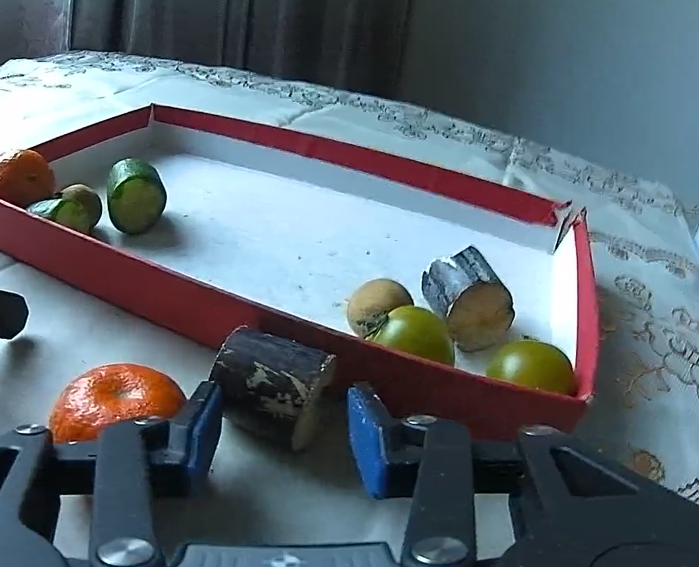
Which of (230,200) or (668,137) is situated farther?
(668,137)

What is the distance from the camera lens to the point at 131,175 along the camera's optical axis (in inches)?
10.09

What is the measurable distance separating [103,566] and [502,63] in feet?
4.205

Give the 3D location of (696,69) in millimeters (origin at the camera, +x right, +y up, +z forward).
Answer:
(735, 426, 873)

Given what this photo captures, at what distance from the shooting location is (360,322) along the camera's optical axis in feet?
0.716

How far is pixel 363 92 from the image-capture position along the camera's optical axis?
1341 mm

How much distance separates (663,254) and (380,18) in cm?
109.3

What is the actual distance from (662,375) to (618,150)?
3.164 ft

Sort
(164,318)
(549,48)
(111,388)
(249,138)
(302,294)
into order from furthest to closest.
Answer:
1. (549,48)
2. (249,138)
3. (302,294)
4. (164,318)
5. (111,388)

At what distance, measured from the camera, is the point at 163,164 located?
35.6cm

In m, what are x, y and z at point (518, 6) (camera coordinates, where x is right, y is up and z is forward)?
(0.404, 0.626, 1.069)

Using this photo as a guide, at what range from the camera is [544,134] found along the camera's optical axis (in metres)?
1.139

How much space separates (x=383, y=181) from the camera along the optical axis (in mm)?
348

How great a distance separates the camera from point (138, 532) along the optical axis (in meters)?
0.059

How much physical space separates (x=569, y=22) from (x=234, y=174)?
1003mm

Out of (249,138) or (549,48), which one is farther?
(549,48)

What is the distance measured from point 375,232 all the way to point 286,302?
0.093 metres

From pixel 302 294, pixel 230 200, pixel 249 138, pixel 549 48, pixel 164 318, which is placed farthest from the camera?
pixel 549 48

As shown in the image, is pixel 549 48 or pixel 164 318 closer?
pixel 164 318

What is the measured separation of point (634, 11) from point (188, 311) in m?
1.146

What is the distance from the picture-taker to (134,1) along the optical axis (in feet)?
2.483

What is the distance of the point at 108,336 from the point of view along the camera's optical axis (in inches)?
7.95

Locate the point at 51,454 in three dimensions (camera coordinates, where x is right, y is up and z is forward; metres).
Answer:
(-0.050, -0.030, 0.078)
